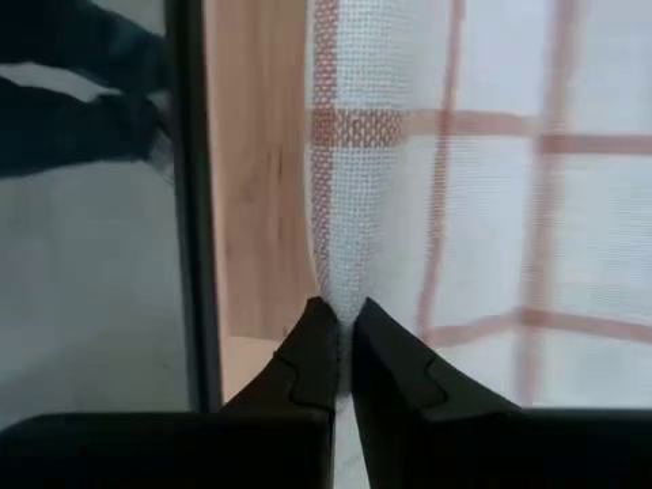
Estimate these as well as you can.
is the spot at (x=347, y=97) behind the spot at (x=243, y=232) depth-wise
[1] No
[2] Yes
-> [1] No
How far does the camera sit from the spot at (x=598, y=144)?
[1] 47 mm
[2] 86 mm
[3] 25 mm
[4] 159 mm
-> [4] 159 mm
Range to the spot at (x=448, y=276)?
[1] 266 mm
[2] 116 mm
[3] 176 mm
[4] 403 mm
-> [3] 176 mm
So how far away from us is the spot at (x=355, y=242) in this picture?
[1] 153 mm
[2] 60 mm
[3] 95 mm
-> [3] 95 mm
